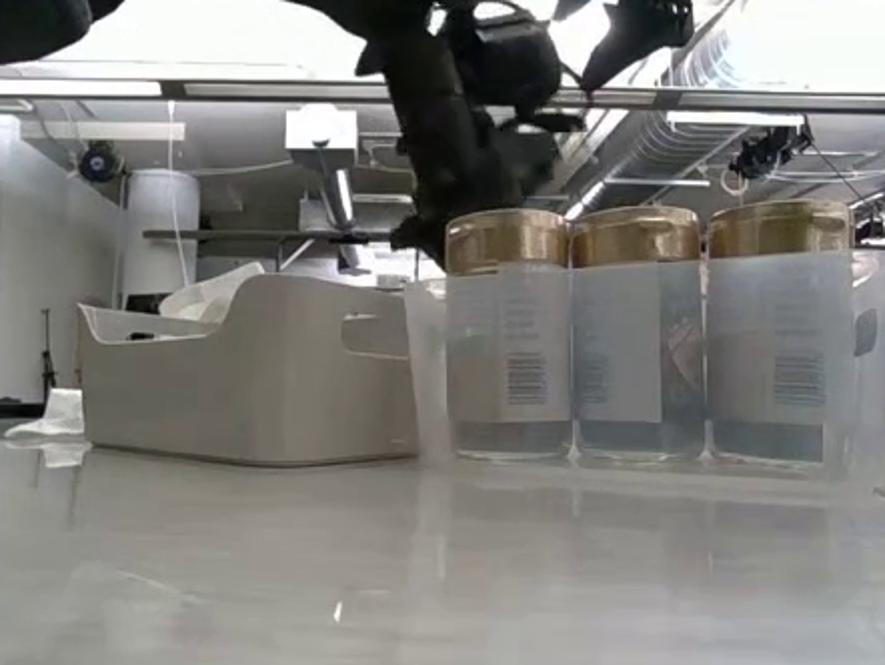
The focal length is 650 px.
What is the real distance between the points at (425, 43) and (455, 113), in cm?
5.7
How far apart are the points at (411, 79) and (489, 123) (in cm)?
6.6
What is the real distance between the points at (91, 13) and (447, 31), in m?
0.265
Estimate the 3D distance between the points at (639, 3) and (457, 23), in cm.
13.0
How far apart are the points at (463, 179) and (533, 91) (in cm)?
14.4
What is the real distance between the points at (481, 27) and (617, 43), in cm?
10.6
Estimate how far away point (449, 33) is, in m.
0.506
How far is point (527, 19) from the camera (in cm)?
51.8
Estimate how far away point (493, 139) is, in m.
0.398
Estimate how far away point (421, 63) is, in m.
0.473
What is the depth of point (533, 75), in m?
0.502
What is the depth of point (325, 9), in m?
0.498
